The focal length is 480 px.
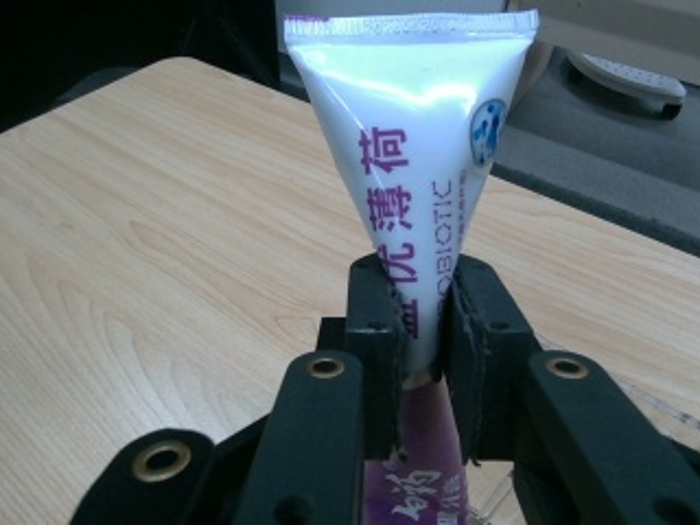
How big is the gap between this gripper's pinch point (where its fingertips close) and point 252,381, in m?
0.150

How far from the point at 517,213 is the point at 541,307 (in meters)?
0.080

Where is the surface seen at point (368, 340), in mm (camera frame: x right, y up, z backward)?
(3, -12, -76)

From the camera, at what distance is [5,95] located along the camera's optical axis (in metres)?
1.262

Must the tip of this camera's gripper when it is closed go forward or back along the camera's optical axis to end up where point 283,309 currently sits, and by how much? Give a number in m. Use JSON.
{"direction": "forward", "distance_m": 0.155}

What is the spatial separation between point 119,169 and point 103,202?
3.5cm

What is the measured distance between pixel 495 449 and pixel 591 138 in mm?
1531

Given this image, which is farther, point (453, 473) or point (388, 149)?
point (453, 473)

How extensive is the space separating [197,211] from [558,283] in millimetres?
234

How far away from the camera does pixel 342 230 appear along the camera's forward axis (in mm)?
308

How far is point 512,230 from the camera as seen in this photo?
0.309 meters

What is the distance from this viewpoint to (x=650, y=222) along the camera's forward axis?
1.146m

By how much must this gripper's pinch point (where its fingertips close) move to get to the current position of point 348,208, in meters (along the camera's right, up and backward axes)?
(-0.015, 0.043, -0.210)

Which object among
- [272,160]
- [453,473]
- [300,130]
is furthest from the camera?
[300,130]

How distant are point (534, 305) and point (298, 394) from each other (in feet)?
0.767

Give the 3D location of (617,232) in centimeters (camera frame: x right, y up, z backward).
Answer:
(18.0, 2.0, -30.8)

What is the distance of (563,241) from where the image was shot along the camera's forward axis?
0.995 feet

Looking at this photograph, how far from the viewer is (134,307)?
26.8cm

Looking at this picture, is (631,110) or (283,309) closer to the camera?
(283,309)

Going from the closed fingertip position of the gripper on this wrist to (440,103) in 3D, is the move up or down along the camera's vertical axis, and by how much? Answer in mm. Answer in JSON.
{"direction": "up", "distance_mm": 32}

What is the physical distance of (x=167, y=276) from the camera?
0.927 ft

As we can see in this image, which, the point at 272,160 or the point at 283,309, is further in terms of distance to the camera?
the point at 272,160

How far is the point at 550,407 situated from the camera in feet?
0.203

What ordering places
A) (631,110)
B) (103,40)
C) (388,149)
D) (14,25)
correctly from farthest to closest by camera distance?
(631,110) > (103,40) > (14,25) > (388,149)

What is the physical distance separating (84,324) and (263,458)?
24.5 centimetres

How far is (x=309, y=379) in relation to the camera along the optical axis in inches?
2.68

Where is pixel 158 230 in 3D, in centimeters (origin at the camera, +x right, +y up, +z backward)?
(-12.1, 2.0, -30.7)
